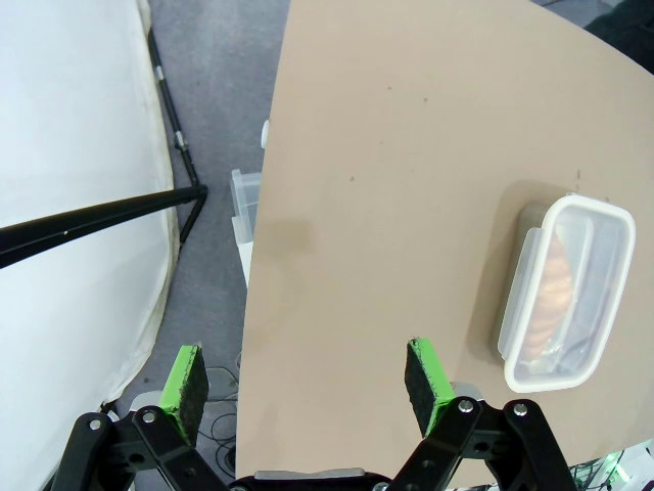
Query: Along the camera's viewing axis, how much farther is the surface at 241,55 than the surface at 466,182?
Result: 755 millimetres
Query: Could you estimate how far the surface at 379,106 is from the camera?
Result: 294 millimetres
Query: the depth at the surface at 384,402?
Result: 364 millimetres
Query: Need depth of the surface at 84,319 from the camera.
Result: 760 millimetres
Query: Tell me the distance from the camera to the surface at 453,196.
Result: 317 millimetres
